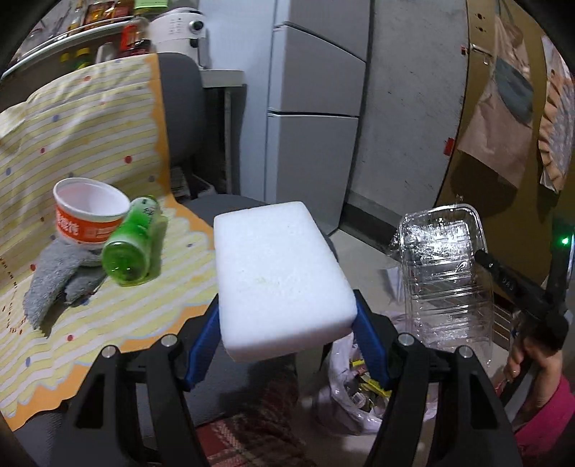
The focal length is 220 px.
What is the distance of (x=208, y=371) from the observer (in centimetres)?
16.6

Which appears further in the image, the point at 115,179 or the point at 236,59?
the point at 236,59

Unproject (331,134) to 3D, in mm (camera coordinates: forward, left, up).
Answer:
(734, -164, 396)

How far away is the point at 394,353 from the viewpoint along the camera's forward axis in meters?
0.07

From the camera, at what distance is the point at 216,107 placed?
56.6cm

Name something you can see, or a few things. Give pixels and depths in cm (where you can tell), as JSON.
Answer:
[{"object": "white foam block", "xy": [280, 276], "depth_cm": 11.1}, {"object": "orange-and-white paper bowl", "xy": [88, 215]}, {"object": "plaid rug", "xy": [251, 438]}, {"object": "white trash bag", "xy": [355, 391], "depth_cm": 32.8}, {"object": "grey cloth", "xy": [58, 276]}, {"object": "green bottle", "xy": [131, 247], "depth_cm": 21.6}]

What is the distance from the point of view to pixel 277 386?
34.6 centimetres

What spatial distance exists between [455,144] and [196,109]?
0.91m

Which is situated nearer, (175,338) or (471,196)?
(175,338)

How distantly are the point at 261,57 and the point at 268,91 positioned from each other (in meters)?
0.12

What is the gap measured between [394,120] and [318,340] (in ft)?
3.40

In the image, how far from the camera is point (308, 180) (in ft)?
2.50

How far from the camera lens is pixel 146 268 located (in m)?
0.24

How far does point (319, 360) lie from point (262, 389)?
1.584 ft

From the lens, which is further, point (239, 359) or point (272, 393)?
point (272, 393)

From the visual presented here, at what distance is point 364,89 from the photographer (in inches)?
32.09

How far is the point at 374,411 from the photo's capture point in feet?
0.98

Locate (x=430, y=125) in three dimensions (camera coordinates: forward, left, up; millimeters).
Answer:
(701, -616, 502)
